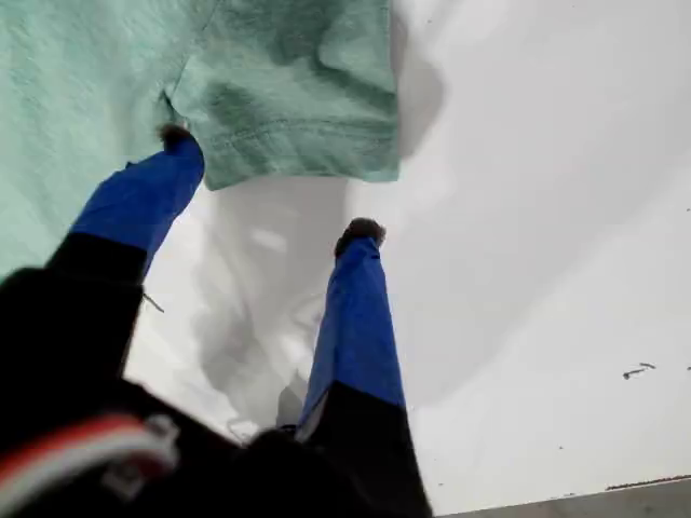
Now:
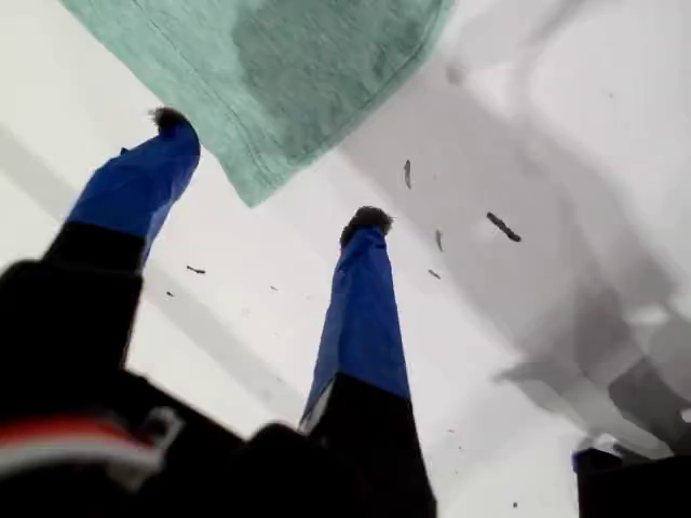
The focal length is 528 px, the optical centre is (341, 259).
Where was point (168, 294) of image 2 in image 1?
out of view
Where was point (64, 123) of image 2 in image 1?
out of view
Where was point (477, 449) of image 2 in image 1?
[178, 395]
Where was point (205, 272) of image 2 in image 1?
out of view
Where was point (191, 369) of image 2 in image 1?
out of view
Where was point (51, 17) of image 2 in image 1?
out of view
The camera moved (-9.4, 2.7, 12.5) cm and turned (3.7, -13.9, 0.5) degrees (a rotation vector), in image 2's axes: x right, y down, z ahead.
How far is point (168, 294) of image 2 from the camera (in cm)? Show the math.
Match in image 1: out of view, so can't triangulate
Depth by eye: about 30.4 cm
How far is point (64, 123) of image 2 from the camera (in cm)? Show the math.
Match in image 1: out of view, so can't triangulate
Depth by eye: about 25.8 cm
